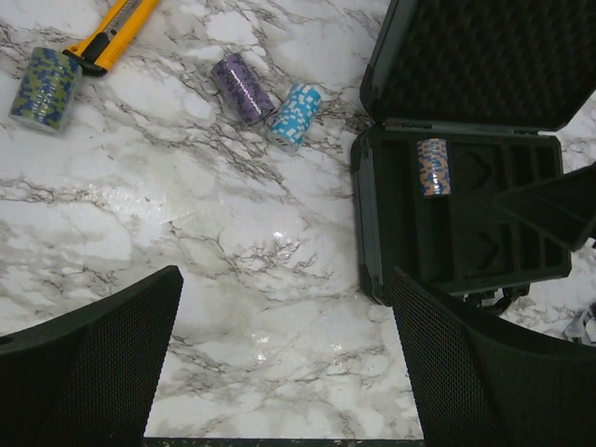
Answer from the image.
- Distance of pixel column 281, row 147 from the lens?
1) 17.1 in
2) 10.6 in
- 1
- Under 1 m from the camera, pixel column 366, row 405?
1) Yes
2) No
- 1
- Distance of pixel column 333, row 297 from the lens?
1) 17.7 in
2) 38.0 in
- 1
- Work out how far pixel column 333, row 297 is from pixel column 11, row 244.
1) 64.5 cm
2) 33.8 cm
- 2
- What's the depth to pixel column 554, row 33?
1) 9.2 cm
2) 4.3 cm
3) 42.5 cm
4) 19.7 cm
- 3
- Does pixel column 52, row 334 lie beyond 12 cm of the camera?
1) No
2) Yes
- 1
